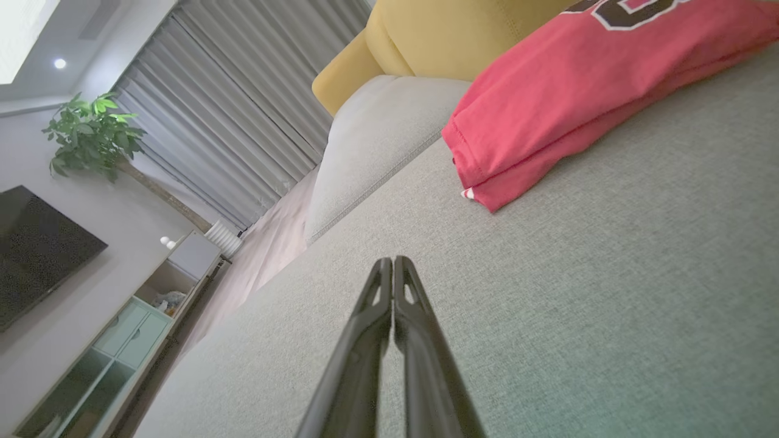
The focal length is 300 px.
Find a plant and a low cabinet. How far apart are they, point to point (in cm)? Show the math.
Plant: pixel (92, 130), depth ≈ 236.8 cm
Low cabinet: pixel (122, 340), depth ≈ 176.6 cm
Offset across the image ≈ 173.9 cm
Depth offset = 236.8 - 176.6 = 60.2 cm
Straight-line distance = sqrt(offset across the image^2 + depth offset^2) = sqrt(173.9^2 + 60.2^2) = 184.0 cm
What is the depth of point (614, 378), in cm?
12.9
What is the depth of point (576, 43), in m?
0.21
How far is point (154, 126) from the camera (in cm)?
317.9
